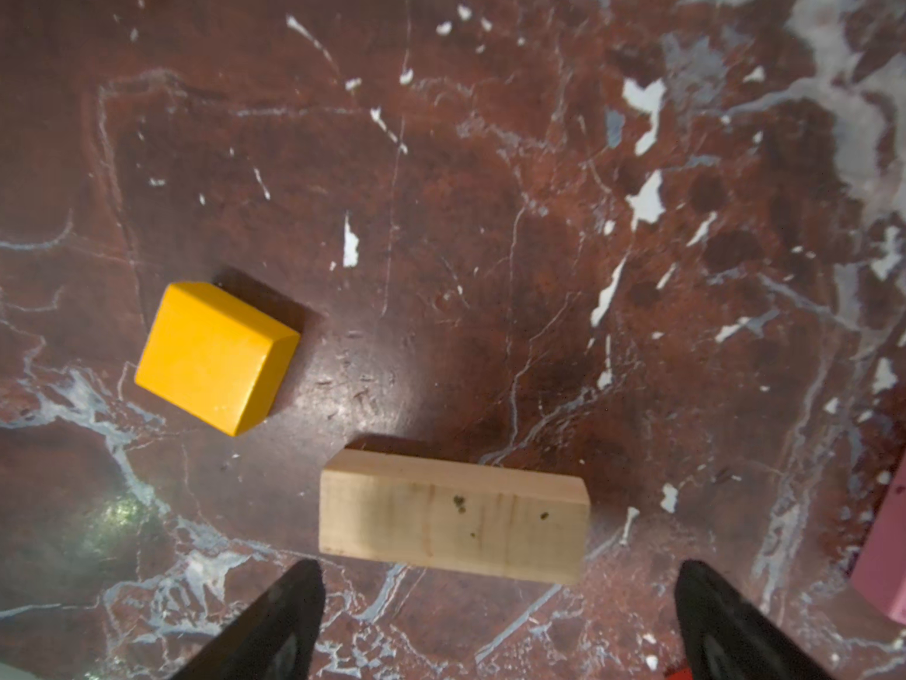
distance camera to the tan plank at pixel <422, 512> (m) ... 0.111
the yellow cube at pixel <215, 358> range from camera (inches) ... 4.1
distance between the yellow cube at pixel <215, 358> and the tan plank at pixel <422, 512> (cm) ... 6.8
